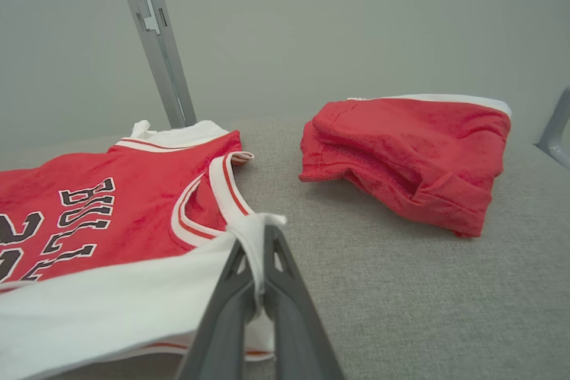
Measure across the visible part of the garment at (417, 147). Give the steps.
Actual span ~ 14.0 cm
Opposite edges: (317, 114), (498, 174)
Span in the image = sqrt((498 - 317)**2 + (174 - 114)**2) = 191 px
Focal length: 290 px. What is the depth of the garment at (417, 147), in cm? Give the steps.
Depth = focal length * actual span / span in the image = 290 * 14.0 / 191 = 21.3 cm
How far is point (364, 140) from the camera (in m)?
0.213
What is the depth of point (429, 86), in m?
0.708
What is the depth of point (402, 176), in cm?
20.7
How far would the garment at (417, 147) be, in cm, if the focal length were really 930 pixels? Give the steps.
Depth = focal length * actual span / span in the image = 930 * 14.0 / 191 = 68.2 cm
